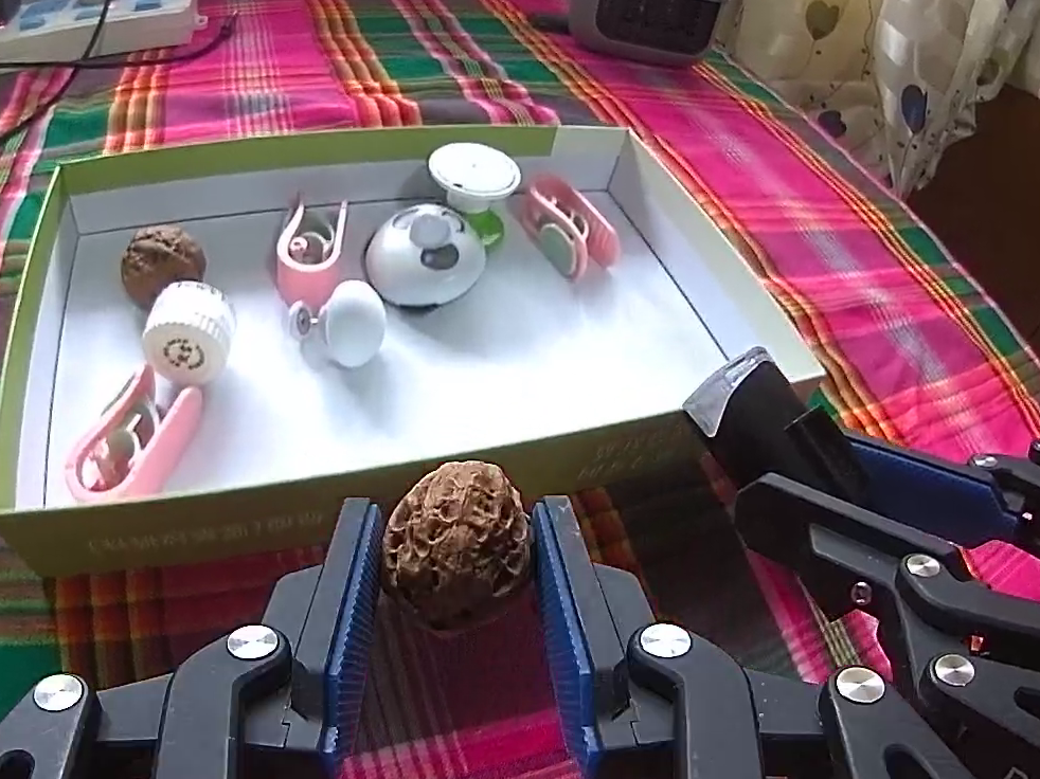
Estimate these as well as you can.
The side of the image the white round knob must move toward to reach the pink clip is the left.
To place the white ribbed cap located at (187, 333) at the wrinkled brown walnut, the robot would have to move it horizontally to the right in the image.
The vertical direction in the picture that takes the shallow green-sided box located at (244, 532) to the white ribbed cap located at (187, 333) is up.
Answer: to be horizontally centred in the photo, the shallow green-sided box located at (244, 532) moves right.
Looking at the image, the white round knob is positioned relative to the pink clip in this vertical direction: up.
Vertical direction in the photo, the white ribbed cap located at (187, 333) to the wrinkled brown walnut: down.
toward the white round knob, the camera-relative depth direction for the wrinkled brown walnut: farther
